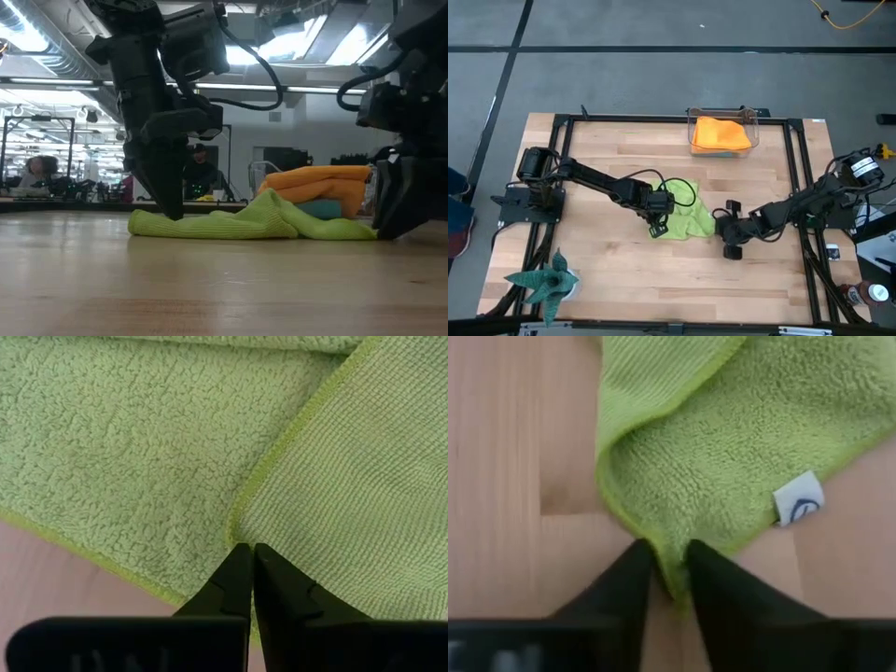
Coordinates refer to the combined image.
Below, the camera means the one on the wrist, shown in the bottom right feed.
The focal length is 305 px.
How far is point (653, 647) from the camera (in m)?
0.09
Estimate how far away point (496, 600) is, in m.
0.09
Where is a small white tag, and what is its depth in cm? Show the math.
Pixel: (799, 497)
Endpoints: (788, 482), (804, 514)
Apparent size = √((804 − 788)² + (514 − 482)²) = 36 px
Physical size ≈ 1.2 cm
Depth = focal length × physical size / apparent size = 305 × 1.2 / 36 = 10.2 cm
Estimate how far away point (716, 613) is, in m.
0.07
